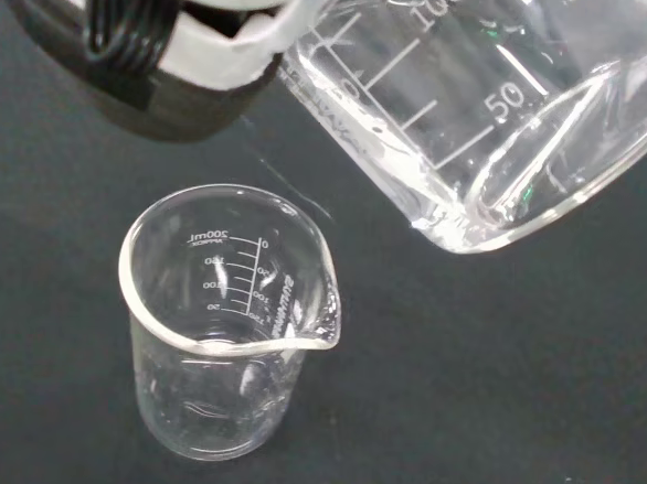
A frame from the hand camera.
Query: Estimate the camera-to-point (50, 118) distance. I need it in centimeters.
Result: Around 37.5 cm.
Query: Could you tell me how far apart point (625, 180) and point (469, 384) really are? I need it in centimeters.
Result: I'd say 20.1 cm.
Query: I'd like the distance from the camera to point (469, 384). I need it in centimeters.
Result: 32.0 cm or so.
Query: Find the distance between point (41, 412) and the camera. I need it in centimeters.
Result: Estimated at 27.4 cm.
